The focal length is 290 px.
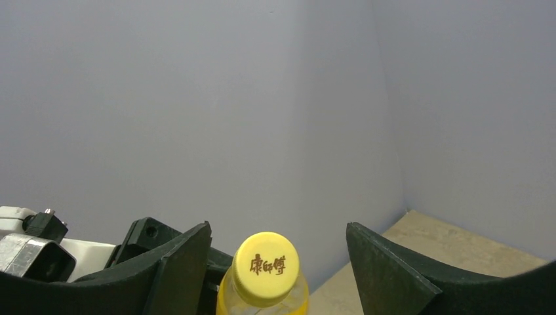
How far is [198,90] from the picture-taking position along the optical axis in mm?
564

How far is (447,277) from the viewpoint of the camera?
0.068 metres

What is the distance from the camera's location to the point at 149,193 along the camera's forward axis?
1.822 ft

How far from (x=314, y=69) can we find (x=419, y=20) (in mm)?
267

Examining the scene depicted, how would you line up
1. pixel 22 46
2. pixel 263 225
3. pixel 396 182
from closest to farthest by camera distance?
pixel 22 46 → pixel 263 225 → pixel 396 182

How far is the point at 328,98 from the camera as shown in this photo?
2.361 ft

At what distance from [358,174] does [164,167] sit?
522mm

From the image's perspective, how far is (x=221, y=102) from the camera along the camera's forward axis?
0.591m

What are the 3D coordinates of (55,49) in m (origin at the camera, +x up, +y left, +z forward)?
(0.177, 0.363, 0.448)

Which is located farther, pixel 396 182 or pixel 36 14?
pixel 396 182

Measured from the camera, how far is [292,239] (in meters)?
0.745

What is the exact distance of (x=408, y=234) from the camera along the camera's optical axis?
0.857 meters

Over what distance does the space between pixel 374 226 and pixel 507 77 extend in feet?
1.716

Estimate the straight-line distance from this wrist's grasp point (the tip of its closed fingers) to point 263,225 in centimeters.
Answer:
56.2

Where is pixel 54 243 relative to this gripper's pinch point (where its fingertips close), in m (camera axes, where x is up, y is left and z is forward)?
(-0.011, 0.129, 0.015)

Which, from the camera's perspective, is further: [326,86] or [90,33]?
[326,86]

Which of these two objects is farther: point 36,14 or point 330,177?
point 330,177

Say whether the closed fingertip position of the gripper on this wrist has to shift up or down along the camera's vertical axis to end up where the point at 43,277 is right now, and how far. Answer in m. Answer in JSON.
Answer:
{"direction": "down", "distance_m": 0.029}

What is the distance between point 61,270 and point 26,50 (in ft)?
1.446

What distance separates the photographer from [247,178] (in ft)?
2.136

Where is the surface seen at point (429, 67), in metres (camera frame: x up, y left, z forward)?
(0.225, -0.355, 0.686)

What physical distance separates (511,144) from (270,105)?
53.4cm

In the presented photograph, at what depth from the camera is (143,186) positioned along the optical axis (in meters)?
0.547

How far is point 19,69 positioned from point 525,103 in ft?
2.936

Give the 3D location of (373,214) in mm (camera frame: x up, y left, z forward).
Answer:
(-168, -280, 879)

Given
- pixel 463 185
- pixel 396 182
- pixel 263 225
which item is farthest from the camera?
pixel 396 182

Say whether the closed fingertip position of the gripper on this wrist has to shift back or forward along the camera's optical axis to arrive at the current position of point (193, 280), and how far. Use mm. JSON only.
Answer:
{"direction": "back", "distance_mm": 30}
